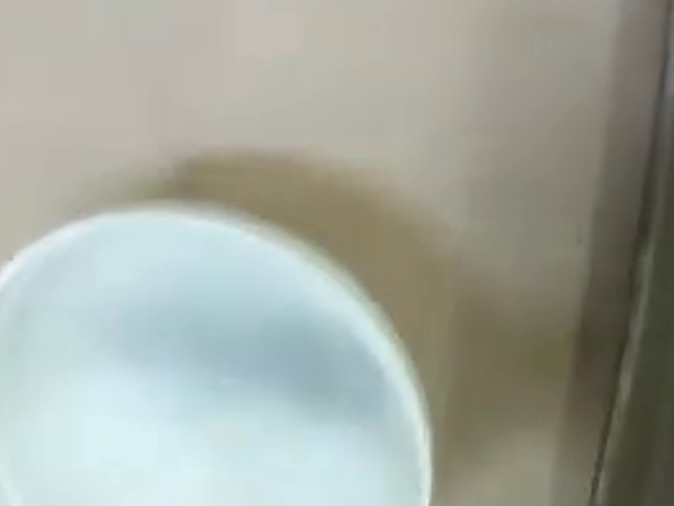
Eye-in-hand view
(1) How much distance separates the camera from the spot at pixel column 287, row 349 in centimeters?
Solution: 23.7 cm
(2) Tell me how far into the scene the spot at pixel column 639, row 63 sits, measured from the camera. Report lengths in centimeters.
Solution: 19.9 cm
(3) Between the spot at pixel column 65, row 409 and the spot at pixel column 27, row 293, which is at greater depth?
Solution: The spot at pixel column 65, row 409
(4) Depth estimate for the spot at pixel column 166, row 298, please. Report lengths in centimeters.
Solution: 24.0 cm
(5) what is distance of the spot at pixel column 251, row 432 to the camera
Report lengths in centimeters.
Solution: 24.7 cm
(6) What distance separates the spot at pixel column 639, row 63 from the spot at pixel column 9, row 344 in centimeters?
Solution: 16.0 cm
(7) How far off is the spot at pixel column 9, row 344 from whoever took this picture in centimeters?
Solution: 21.5 cm
